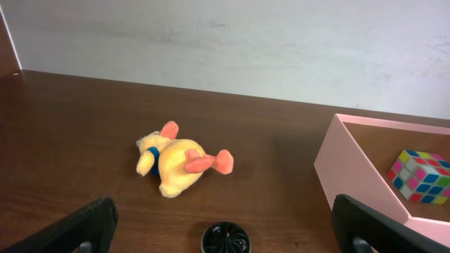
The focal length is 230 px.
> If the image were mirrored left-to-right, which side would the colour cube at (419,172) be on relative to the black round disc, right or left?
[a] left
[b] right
a
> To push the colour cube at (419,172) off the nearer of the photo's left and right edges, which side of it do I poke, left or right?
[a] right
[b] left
b
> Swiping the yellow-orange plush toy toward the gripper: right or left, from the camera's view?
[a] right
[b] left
a
